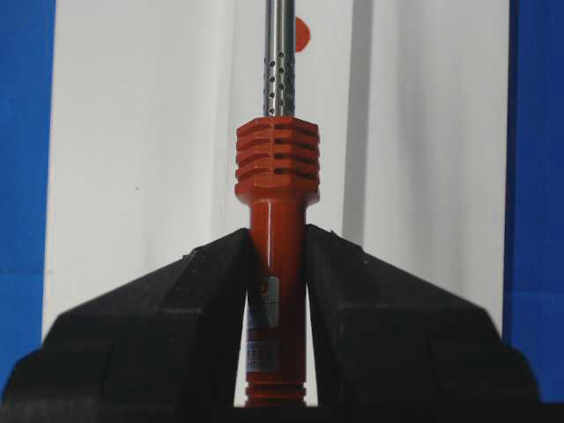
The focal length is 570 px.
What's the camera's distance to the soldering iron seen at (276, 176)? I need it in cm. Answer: 15.3 centimeters
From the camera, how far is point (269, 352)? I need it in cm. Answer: 14.6 centimeters
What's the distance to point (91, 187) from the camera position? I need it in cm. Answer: 27.3 centimeters
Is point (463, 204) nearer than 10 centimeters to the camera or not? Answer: no
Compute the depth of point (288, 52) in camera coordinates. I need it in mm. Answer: 161 millimeters
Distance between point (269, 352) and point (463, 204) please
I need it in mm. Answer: 175 millimeters
